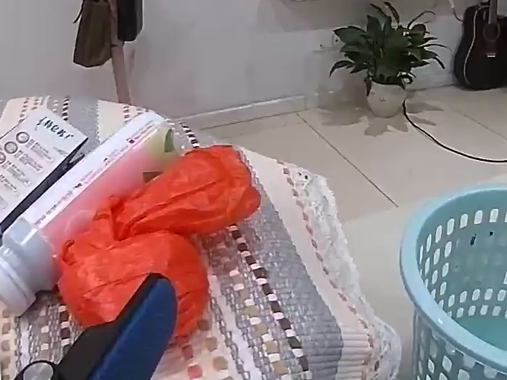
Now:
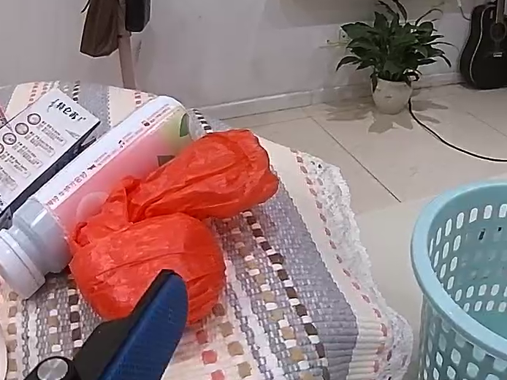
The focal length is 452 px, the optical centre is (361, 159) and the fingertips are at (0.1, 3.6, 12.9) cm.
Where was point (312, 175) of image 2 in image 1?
[298, 187]
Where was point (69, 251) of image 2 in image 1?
[57, 270]
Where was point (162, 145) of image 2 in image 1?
[147, 162]
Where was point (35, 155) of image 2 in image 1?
[24, 173]
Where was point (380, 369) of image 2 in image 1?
[368, 379]
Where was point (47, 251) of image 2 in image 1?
[36, 270]
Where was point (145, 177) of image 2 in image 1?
[131, 194]
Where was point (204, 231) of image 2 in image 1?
[188, 247]
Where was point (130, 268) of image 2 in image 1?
[116, 286]
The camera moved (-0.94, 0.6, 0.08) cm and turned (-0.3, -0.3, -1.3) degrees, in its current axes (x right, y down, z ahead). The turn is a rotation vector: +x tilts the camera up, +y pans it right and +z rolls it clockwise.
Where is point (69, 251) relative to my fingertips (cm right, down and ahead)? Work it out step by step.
Same point in image 1: (57, 270)
Lens distortion: too large to triangulate
Depth: about 19.8 cm
Right of the camera: about -15.4 cm
Down from the camera: about 4.8 cm
Offset = (right, down, depth) - fingertips = (-15.4, 4.8, 19.8) - (0.1, 3.6, 12.9) = (-15.5, 1.2, 6.9) cm
Between the fingers? no
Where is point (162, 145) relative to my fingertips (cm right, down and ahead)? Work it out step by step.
Same point in image 1: (147, 162)
Lens distortion: too large to triangulate
Depth: about 25.8 cm
Right of the camera: about -12.2 cm
Down from the camera: about -0.9 cm
Offset = (right, down, depth) - fingertips = (-12.2, -0.9, 25.8) - (0.1, 3.6, 12.9) = (-12.3, -4.5, 12.9) cm
Between the fingers? no
